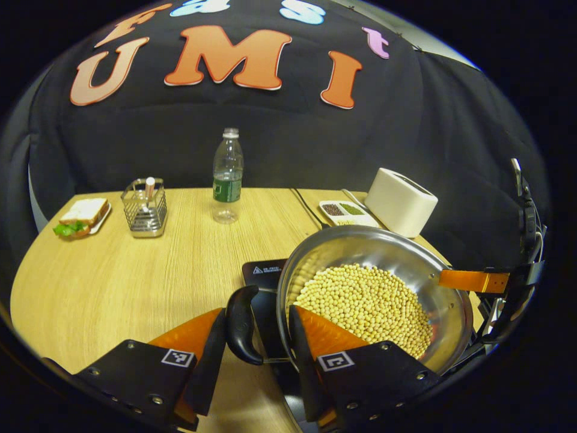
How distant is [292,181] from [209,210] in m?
0.400

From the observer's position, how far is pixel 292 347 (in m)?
0.099

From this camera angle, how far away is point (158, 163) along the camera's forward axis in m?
0.526

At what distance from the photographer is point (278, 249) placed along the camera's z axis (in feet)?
1.253

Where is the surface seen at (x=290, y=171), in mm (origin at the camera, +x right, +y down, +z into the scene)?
(12, -199, 728)

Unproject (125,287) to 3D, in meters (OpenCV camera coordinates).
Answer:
(-0.255, 0.131, 0.205)

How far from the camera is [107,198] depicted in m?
0.389

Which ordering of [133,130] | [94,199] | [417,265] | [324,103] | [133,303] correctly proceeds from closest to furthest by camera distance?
[133,303]
[417,265]
[94,199]
[133,130]
[324,103]

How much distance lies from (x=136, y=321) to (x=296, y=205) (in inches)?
19.99

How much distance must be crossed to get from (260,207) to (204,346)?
45.8cm

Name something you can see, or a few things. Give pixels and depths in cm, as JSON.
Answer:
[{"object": "wide stainless-steel pot", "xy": [386, 246], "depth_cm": 27.4}, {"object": "round light-wood table", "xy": [116, 288], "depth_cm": 19.3}]

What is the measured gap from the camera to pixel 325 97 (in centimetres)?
57.3

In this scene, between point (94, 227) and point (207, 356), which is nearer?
point (207, 356)

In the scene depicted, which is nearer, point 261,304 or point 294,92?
point 261,304

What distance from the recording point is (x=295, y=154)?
0.690m

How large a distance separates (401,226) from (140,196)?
25.42 inches

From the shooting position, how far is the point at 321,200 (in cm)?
63.6

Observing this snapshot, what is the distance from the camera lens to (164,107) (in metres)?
0.417
